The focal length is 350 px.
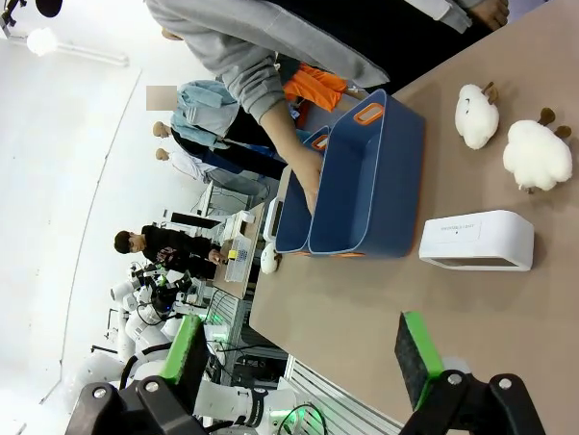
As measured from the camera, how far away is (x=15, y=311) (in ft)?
12.087

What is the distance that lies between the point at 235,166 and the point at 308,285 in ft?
8.085

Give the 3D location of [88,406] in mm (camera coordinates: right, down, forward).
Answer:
(-56, 52, 76)

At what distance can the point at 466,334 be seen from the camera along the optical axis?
0.368 meters

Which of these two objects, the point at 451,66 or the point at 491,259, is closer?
the point at 491,259

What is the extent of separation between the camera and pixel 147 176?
4581 millimetres

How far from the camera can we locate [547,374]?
24.9 cm

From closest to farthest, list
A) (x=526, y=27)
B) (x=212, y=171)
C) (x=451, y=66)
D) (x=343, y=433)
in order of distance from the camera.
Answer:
(x=526, y=27)
(x=451, y=66)
(x=343, y=433)
(x=212, y=171)

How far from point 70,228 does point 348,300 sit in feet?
15.501

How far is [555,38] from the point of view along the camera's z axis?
0.314 m

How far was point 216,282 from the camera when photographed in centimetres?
234.0

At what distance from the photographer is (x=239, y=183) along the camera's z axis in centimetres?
370.7

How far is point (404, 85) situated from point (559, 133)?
45.7cm

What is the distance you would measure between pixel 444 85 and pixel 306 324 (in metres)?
0.581

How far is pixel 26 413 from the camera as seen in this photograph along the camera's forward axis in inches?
111.35

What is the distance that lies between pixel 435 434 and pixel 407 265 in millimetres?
474

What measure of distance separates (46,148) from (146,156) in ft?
4.976

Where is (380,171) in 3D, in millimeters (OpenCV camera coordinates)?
(131, -66, 490)

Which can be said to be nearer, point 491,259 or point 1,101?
point 491,259

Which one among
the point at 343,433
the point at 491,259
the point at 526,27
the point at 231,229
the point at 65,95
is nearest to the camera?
the point at 491,259

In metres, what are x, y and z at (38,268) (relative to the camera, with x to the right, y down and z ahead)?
(-3.457, 0.671, 3.917)

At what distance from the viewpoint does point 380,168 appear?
19.30 inches

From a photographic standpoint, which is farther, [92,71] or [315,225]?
[92,71]
